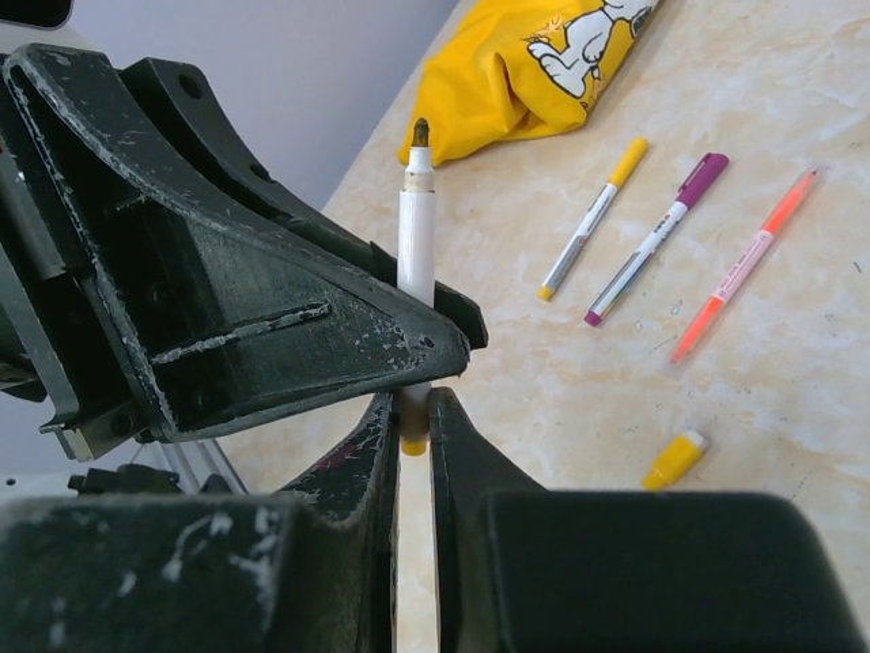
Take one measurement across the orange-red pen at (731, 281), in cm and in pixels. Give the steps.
Physical size: about 14.0 cm
Edges: (672, 362), (815, 170)
Size in pixels = sqrt((815 - 672)^2 + (362 - 170)^2) = 239 px
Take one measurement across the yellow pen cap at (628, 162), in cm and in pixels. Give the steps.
Physical size: about 4.1 cm
Edges: (614, 184), (644, 139)
Size in pixels = sqrt((644 - 614)^2 + (184 - 139)^2) = 54 px
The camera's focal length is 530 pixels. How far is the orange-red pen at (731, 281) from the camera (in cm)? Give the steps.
Depth = focal length * physical size / size in pixels = 530 * 14.0 / 239 = 31.0 cm
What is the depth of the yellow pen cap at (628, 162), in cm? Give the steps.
Depth = focal length * physical size / size in pixels = 530 * 4.1 / 54 = 40.2 cm
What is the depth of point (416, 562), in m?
0.366
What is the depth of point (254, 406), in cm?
14.2
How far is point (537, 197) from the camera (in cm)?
45.2
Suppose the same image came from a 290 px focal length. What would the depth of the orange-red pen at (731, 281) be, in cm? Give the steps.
Depth = focal length * physical size / size in pixels = 290 * 14.0 / 239 = 17.0 cm
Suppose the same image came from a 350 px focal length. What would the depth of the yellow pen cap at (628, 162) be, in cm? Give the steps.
Depth = focal length * physical size / size in pixels = 350 * 4.1 / 54 = 26.6 cm
